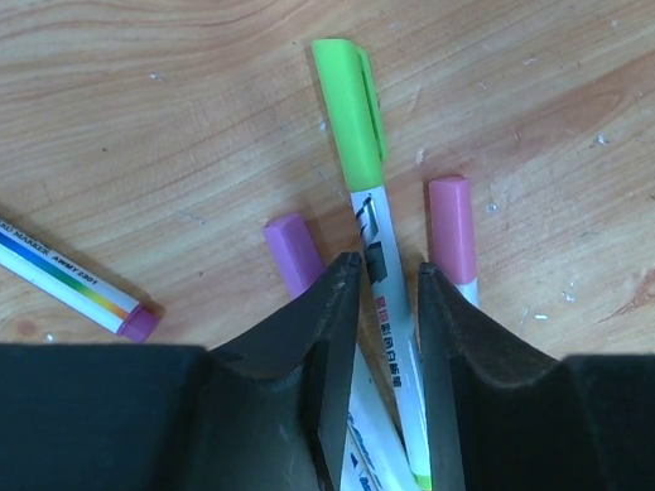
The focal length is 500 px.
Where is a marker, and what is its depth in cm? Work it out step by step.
Pixel: (34, 261)
Edge pixels: (50, 293), (70, 260)
Span in pixels = sqrt((70 - 50)^2 + (293 - 260)^2) = 39 px
Physical span: about 1.0 cm
Distance = focal length * physical span / span in pixels = 500 * 1.0 / 39 = 12.8 cm
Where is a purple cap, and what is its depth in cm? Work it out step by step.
Pixel: (293, 249)
Edge pixels: (275, 263), (314, 245)
Span in pixels = sqrt((314 - 275)^2 + (263 - 245)^2) = 43 px
Physical span: about 1.2 cm
Distance = focal length * physical span / span in pixels = 500 * 1.2 / 43 = 14.0 cm
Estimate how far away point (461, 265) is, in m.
0.146
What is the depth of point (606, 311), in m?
0.160
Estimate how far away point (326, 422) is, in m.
0.084
